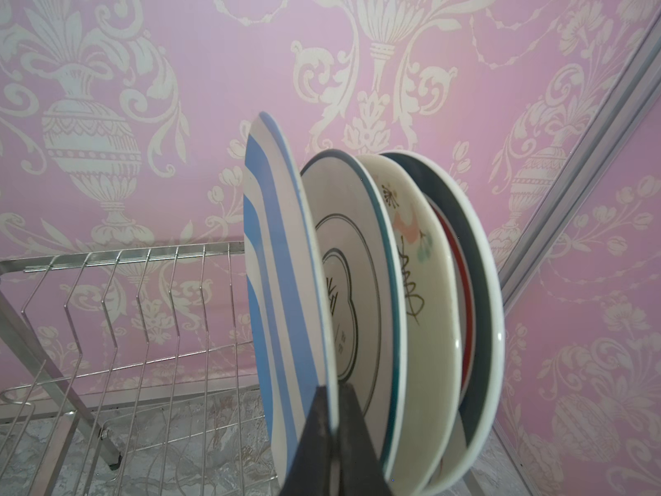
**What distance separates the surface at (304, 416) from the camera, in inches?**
4.4

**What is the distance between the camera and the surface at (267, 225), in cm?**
13.9

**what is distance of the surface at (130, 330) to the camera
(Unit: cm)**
42.3

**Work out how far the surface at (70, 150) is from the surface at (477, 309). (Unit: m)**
0.375

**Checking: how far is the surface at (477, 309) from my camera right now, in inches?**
4.5

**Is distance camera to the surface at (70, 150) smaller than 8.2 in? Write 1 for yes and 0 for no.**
0

